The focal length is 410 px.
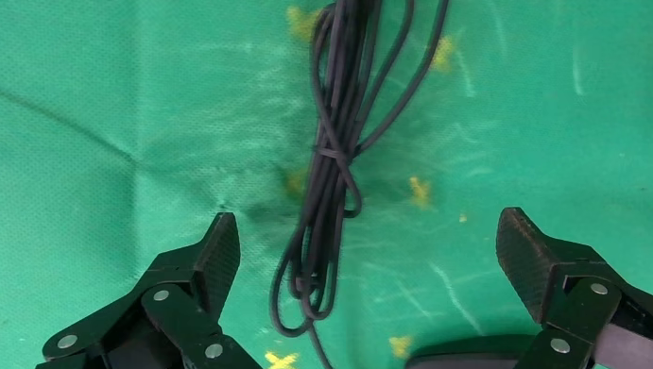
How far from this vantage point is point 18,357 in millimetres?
149

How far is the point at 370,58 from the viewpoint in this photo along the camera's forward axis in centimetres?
15.1

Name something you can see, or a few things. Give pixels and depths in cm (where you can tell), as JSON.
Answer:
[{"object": "cord", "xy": [335, 158]}, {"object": "mouse", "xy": [485, 366], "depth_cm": 18.9}]

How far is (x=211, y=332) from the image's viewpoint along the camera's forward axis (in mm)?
85

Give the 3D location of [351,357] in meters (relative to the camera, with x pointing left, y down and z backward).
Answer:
(-0.011, 0.080, -0.187)

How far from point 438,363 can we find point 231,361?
0.467 ft

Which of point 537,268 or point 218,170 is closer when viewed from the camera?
point 537,268

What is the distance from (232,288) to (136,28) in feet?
0.323

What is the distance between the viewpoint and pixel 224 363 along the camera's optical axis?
0.077 metres

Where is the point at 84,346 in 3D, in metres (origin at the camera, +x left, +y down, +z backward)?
(0.051, 0.034, -0.086)

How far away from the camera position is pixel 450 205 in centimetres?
18.1

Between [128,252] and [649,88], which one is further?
[649,88]

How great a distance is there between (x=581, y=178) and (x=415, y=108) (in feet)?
0.325

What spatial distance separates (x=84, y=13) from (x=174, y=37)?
0.026 metres

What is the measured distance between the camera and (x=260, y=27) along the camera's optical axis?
0.144 meters

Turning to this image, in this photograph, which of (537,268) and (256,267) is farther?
(256,267)

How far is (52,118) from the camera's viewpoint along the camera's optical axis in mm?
134

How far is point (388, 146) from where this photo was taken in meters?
0.167
